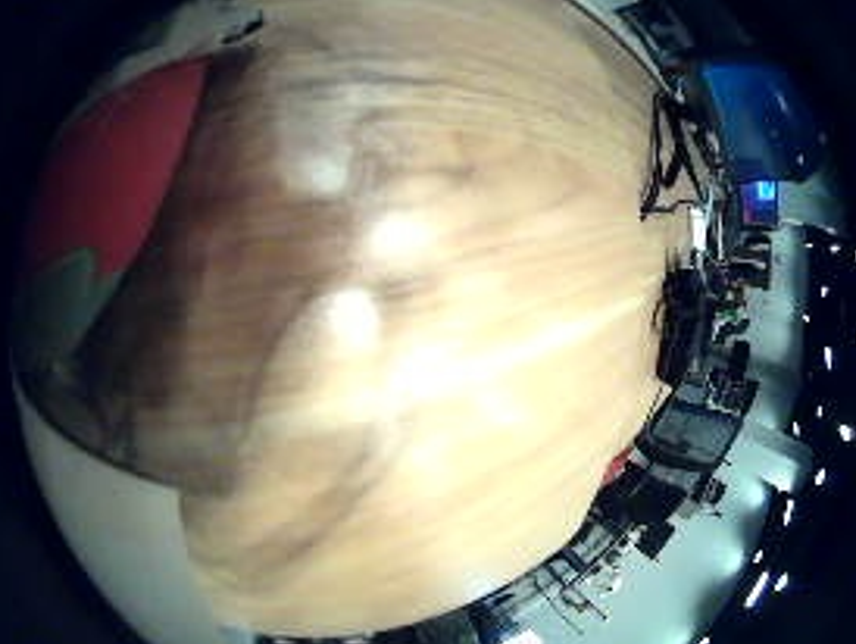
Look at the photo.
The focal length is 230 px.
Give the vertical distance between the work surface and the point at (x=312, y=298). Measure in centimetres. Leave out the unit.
0.0
